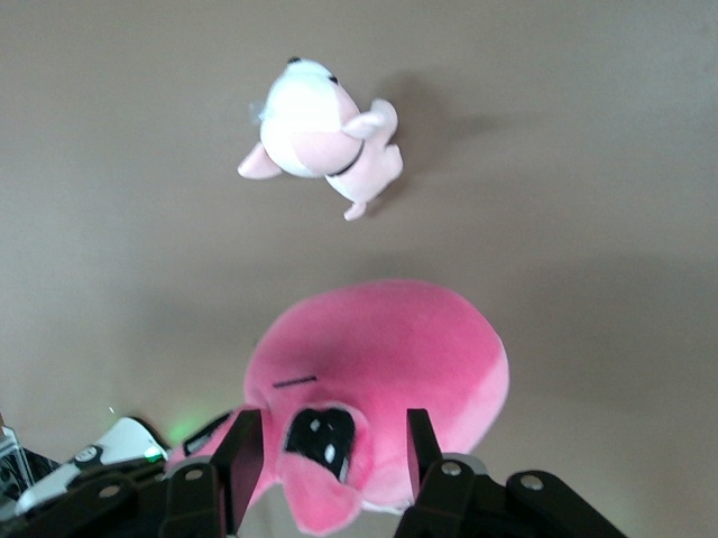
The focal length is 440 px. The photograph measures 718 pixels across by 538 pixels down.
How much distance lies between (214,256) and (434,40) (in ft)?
1.580

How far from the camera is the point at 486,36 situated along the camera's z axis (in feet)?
1.540

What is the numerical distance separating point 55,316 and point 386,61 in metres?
0.994

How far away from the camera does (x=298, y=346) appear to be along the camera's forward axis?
7.50 inches

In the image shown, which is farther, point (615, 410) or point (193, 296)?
point (193, 296)

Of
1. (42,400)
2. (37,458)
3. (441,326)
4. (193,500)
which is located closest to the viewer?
(193,500)

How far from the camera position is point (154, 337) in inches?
35.03

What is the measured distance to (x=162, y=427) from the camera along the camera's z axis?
3.211 feet

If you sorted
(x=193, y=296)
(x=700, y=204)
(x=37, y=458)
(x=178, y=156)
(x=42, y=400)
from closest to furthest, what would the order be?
(x=700, y=204) → (x=178, y=156) → (x=193, y=296) → (x=42, y=400) → (x=37, y=458)

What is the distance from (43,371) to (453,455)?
1372 millimetres

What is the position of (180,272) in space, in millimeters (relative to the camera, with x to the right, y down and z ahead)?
(-334, 4, 795)

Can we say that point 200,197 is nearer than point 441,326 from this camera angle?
No

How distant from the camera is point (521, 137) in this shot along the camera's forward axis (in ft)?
1.590

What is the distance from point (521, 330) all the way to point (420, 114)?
0.975ft

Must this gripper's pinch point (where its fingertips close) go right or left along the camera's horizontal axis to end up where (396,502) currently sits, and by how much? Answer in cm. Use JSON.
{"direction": "right", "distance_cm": 2.6}

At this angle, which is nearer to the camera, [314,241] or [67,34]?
[314,241]

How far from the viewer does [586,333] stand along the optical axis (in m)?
0.518

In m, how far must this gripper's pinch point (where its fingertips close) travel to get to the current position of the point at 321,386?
0.018

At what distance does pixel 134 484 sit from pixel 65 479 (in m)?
0.990

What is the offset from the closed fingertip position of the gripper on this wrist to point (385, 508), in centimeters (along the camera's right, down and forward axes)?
(2.2, 5.2, 4.0)

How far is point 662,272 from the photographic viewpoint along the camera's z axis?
0.465m

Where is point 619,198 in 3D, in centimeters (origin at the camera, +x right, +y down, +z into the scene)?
(27.6, -7.7, 46.1)

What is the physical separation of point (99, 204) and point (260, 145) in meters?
0.557

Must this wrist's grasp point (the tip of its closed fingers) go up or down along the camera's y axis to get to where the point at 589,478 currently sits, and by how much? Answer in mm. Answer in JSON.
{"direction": "down", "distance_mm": 216}

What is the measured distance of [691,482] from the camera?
0.517 meters

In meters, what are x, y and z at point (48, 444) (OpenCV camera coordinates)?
(-0.925, 0.514, 1.271)

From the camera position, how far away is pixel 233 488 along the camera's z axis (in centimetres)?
12.4
